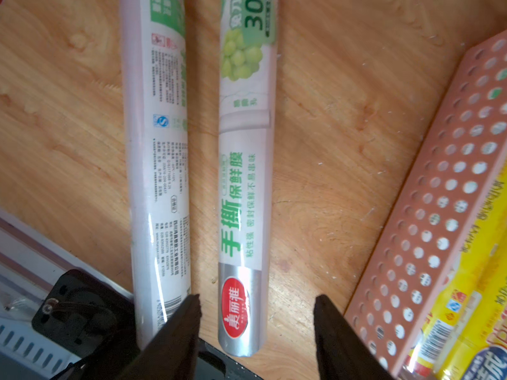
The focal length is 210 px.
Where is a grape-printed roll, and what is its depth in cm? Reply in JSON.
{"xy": [243, 197], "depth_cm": 17.1}
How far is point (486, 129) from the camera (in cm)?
16.0
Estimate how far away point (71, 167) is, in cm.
20.6
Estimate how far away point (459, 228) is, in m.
0.154
